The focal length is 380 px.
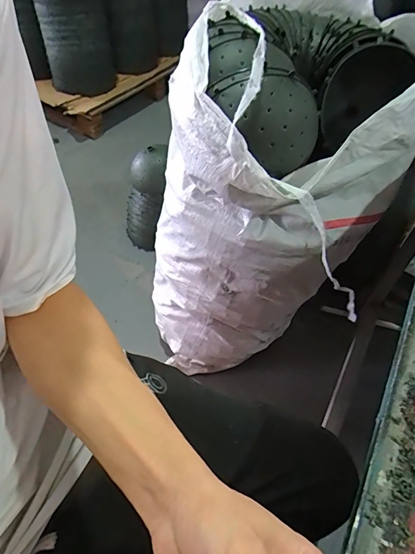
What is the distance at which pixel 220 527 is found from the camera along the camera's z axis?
22.0cm

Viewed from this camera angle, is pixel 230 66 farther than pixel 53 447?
Yes

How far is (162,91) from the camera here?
2.49m

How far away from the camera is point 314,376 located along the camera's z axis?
40.22 inches

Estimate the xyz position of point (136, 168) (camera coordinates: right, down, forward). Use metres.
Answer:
(-0.258, -0.398, 1.374)

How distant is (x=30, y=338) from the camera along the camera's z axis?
0.34 m

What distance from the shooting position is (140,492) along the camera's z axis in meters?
0.27

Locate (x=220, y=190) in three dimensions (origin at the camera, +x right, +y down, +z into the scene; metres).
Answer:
(0.021, -0.142, 0.618)

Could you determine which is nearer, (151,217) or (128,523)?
(128,523)

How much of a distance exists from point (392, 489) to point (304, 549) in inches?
5.69

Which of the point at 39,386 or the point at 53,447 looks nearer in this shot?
the point at 39,386

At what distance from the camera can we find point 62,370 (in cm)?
32.1

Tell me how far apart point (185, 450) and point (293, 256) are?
494mm

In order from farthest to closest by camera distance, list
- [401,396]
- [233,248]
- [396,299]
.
[396,299] > [233,248] > [401,396]

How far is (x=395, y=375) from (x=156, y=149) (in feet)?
3.82

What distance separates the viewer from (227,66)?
0.58 m

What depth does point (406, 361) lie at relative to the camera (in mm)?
403

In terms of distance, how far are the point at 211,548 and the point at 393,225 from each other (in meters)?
1.15

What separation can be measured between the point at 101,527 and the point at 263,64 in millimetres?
607

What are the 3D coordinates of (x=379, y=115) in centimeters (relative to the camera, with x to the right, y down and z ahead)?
(25.3, -23.9, 54.8)

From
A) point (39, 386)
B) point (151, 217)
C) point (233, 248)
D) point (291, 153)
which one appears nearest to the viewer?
point (39, 386)

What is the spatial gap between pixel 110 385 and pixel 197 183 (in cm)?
44.7

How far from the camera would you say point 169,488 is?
10.04 inches
